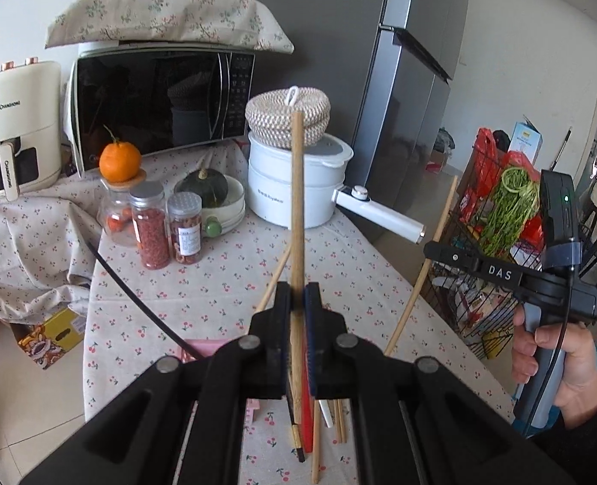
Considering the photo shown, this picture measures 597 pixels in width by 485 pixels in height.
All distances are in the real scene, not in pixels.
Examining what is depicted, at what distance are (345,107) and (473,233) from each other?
47.0 centimetres

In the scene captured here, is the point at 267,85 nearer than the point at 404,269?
Yes

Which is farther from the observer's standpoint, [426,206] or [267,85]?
[426,206]

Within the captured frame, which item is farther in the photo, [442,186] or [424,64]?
[442,186]

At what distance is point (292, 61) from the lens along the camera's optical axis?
2.227ft

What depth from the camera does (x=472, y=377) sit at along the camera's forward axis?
0.33 m

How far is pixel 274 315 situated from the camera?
0.10 meters

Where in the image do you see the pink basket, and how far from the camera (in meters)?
(205, 347), 0.243 meters

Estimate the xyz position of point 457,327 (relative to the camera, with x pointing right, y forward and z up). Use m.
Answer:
(0.394, 0.546, -0.220)

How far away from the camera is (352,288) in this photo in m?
0.48

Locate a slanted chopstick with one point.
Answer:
(420, 276)

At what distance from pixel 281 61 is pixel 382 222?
61.3 cm

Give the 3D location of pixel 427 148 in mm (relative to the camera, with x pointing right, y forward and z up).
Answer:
(628, 1115, 448)

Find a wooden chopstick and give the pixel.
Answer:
(296, 178)

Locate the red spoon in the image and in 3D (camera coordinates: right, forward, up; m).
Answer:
(307,418), at (0.011, 0.273, -0.218)

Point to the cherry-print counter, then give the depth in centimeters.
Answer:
(351,289), 48.2 centimeters

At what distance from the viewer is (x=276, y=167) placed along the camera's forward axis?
1.635 ft

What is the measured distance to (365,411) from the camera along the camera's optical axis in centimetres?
5.1

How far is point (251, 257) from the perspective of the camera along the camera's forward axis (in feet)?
1.65

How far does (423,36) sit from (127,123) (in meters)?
0.81

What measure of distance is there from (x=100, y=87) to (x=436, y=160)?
2.71m

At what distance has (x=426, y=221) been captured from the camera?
1.46 m
